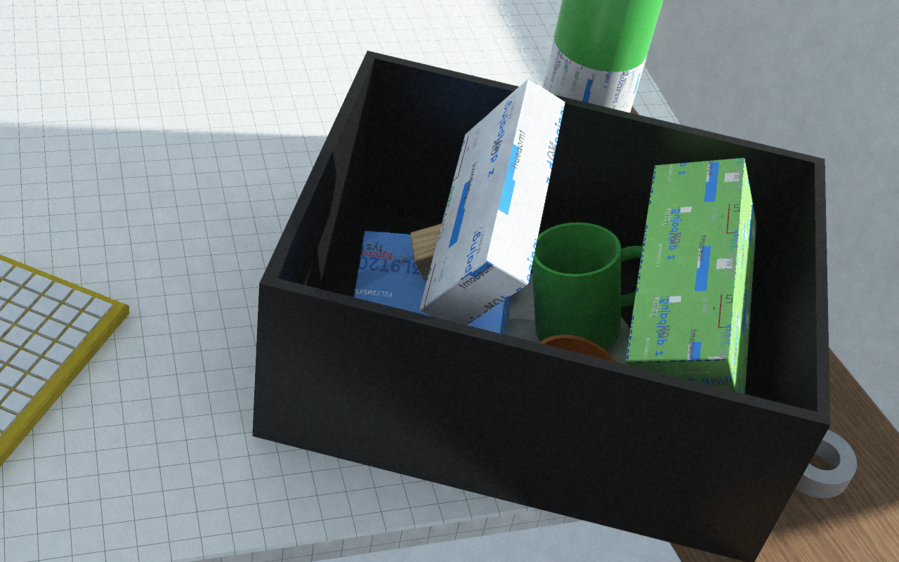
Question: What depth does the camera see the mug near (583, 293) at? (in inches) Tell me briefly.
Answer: Roughly 39 inches from the viewpoint.

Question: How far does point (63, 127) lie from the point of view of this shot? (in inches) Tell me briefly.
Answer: 48 inches, roughly.

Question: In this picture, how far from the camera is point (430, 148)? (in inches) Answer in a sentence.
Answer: It's roughly 44 inches from the lens.

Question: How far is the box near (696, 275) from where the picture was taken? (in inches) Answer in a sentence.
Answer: The box near (696, 275) sits about 37 inches away.

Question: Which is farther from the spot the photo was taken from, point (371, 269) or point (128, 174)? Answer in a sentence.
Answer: Point (128, 174) is deeper.

